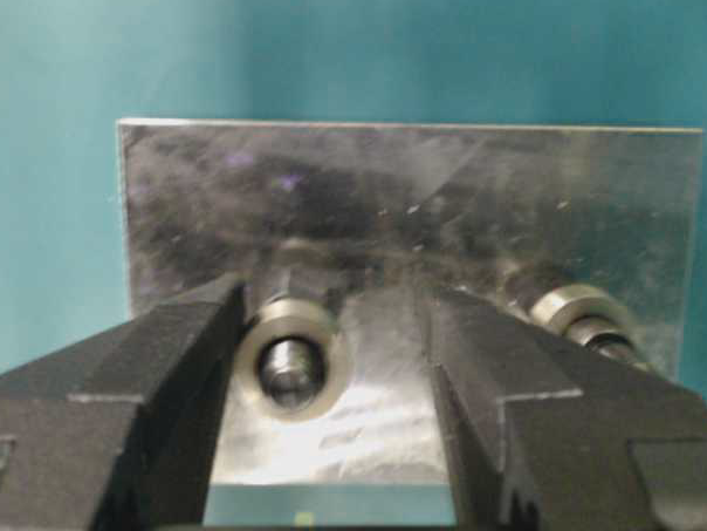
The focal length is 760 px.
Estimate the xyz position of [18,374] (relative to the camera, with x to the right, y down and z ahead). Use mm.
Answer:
(-43, 14, 96)

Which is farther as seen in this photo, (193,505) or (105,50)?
(105,50)

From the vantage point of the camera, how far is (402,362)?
20.6cm

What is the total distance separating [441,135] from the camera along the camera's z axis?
0.636 feet

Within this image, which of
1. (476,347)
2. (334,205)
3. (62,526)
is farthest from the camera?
(334,205)

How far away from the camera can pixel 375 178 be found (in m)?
0.20

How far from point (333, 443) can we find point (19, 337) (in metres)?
0.10

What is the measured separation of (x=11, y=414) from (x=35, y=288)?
148mm

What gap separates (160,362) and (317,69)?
5.10 inches

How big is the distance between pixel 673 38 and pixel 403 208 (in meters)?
0.09

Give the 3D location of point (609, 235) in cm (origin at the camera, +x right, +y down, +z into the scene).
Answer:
(6.7, -0.8, 20.2)

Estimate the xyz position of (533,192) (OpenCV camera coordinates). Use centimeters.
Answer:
(4.7, -1.9, 19.8)

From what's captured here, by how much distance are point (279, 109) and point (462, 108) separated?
0.05 metres

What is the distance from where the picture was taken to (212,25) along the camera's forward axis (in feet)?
0.69

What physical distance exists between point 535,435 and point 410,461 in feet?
0.43

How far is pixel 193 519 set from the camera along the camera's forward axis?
0.12 metres

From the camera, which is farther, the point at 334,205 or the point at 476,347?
the point at 334,205

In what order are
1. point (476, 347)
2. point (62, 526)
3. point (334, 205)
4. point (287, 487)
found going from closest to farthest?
point (62, 526) < point (476, 347) < point (334, 205) < point (287, 487)

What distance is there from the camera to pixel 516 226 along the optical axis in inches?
7.88

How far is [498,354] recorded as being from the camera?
10.6 cm

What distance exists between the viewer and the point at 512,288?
20.4 cm

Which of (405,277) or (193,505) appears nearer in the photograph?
(193,505)

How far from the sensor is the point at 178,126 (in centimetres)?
19.0
